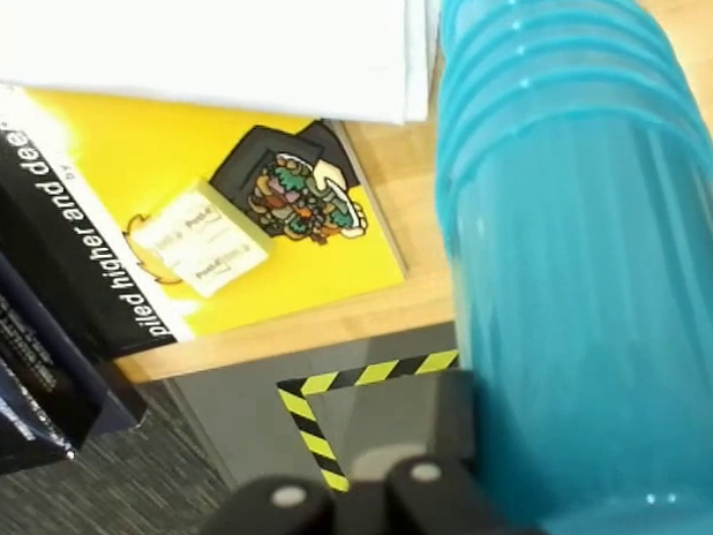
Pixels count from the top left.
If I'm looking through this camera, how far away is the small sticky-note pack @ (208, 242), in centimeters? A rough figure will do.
Approx. 44 cm
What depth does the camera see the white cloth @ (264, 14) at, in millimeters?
Approx. 354 mm
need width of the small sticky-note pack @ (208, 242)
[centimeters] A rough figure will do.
Approx. 5 cm
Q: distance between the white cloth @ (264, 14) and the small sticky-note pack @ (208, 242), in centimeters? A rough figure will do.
Approx. 13 cm
